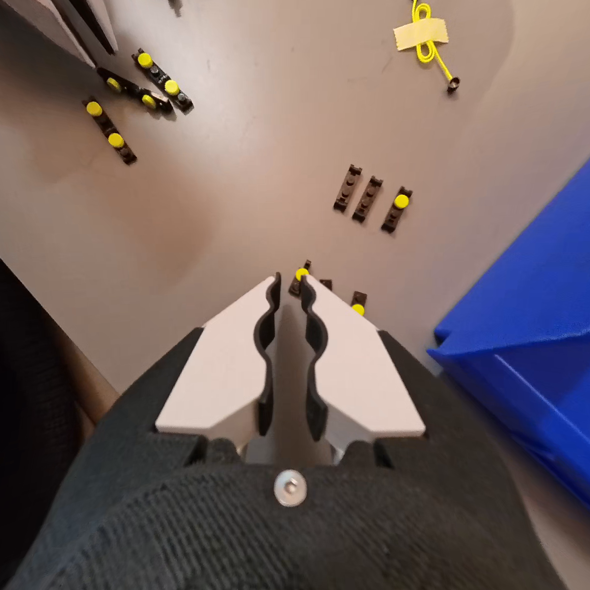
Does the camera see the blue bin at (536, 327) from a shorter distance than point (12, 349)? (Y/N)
Y

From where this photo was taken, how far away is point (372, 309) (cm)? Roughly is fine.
Maybe 17 centimeters.

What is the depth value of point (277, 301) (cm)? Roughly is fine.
The depth is 13 centimeters.

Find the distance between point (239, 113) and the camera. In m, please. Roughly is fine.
0.18 meters from the camera.

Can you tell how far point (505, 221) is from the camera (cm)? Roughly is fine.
Depth: 18 centimeters.

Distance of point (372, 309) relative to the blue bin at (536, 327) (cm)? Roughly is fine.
Around 9 centimeters.

